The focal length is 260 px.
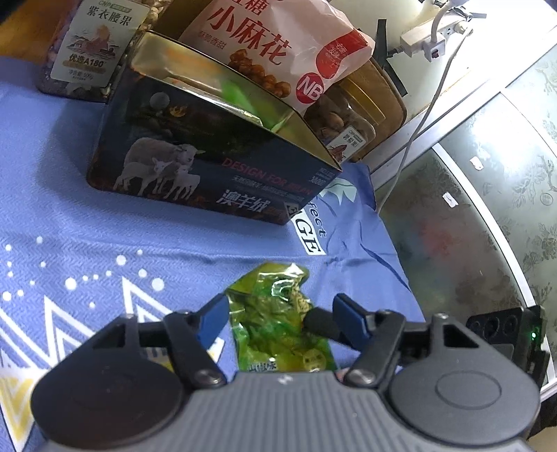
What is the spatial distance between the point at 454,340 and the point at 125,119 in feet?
0.599

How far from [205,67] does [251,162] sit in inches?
5.08

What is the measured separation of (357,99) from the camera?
32.9 cm

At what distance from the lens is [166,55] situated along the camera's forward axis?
17.4 cm

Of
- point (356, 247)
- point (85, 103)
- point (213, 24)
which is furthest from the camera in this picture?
point (356, 247)

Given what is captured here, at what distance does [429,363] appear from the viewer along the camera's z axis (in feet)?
0.198

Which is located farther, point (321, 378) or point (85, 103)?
point (85, 103)

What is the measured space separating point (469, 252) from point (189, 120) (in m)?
0.595

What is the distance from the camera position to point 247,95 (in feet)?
0.825

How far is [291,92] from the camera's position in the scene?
0.274 m

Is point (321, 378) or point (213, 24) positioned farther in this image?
point (213, 24)

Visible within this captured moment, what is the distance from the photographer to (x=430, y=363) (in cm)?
6.0

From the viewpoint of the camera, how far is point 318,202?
1.195ft

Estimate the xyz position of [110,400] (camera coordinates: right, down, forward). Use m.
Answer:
(-0.042, 0.039, 0.043)

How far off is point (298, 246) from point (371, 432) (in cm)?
23.0

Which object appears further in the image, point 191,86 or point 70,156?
point 191,86

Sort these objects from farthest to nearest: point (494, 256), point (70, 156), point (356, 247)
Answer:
1. point (494, 256)
2. point (356, 247)
3. point (70, 156)

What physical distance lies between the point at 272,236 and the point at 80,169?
177 millimetres

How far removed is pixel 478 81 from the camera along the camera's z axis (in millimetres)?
430

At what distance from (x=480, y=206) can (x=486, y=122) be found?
0.708 ft

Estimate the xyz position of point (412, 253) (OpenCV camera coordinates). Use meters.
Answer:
(0.306, 0.034, 0.572)

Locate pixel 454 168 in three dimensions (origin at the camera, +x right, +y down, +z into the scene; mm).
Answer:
(402, -169, 506)

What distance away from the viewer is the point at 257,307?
160mm
